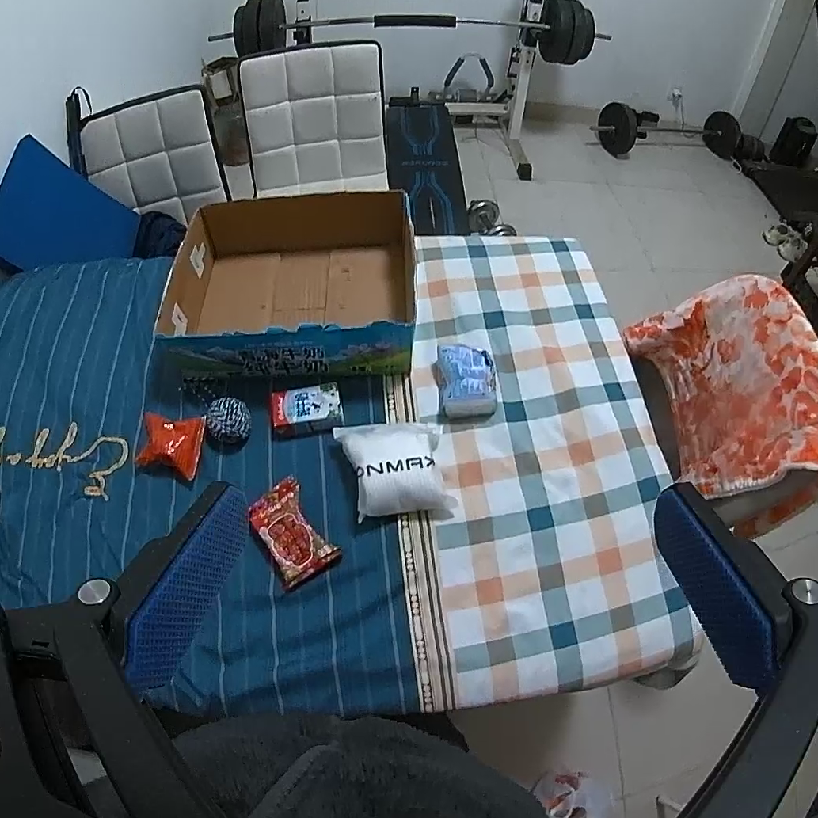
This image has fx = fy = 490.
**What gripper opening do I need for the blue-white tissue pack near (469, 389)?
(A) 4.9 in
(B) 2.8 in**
(B)

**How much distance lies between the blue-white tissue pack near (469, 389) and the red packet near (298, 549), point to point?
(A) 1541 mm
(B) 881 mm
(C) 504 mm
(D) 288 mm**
(D)

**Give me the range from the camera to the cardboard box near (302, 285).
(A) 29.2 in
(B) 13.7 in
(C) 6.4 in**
(A)

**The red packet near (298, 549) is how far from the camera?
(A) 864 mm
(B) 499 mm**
(B)

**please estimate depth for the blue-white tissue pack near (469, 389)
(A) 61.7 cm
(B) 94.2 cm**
(A)

